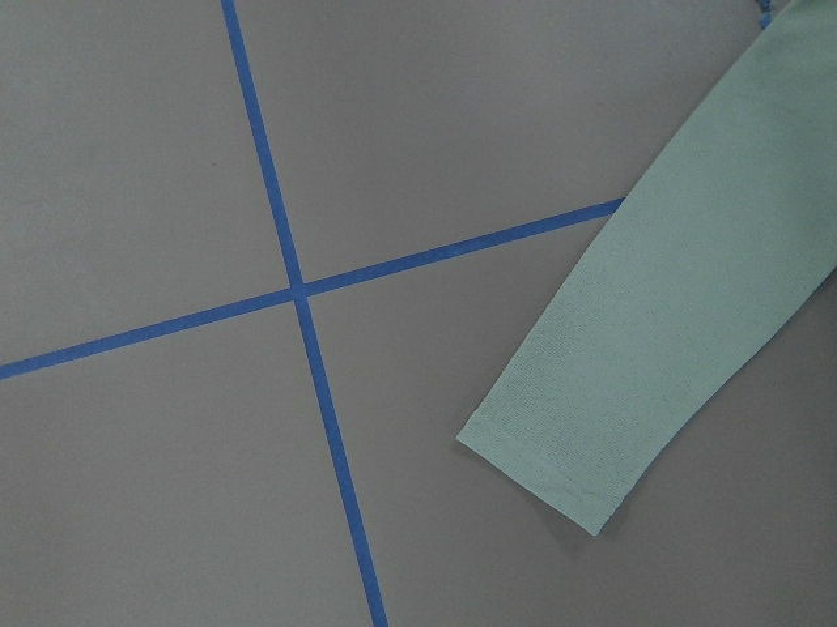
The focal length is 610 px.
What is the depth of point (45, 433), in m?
0.430
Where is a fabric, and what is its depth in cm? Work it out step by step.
Pixel: (719, 244)
Edges: (624, 201), (780, 326)
Apparent size = √((780 - 624)² + (326 - 201)²) = 200 px
Actual size ≈ 14.2 cm
Depth = focal length · actual size / apparent size = 610 · 14.2 / 200 = 43.3 cm
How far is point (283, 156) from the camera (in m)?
0.449
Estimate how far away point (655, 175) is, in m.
0.449
